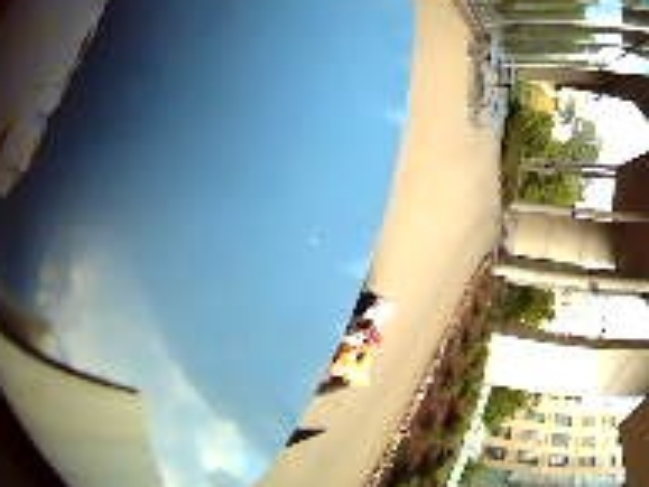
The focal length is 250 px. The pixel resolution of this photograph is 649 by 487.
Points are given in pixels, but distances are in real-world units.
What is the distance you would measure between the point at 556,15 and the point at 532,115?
3139 millimetres

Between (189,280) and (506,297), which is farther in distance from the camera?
(506,297)

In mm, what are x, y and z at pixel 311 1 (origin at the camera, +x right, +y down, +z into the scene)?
(-25, -172, 133)

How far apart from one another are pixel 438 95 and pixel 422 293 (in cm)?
204.1

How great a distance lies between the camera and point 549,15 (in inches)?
59.11

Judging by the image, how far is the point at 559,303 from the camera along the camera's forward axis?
13.731ft

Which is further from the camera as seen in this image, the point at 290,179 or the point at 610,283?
the point at 610,283

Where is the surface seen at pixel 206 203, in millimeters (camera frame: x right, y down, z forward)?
(-69, -20, 146)

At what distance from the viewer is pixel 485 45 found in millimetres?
2335

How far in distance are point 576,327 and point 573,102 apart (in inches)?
213.39

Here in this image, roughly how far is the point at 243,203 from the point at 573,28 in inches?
190.43

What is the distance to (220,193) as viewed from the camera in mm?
150

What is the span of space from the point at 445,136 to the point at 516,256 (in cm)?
498.6

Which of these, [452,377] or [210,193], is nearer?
[210,193]

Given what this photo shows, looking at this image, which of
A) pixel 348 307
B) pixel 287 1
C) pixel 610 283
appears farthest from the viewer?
pixel 610 283

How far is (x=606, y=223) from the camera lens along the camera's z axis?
358.7 cm

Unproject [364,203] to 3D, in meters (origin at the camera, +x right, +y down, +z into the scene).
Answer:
(0.042, -0.042, 0.265)

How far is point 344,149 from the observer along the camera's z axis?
0.22m

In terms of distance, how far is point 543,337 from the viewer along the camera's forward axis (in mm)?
4066

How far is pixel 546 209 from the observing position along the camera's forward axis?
4.57 meters

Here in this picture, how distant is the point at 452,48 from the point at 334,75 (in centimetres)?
290.3

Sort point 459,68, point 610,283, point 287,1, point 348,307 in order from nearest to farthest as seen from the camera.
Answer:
point 287,1 < point 348,307 < point 459,68 < point 610,283

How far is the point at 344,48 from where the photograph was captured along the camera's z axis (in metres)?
0.17
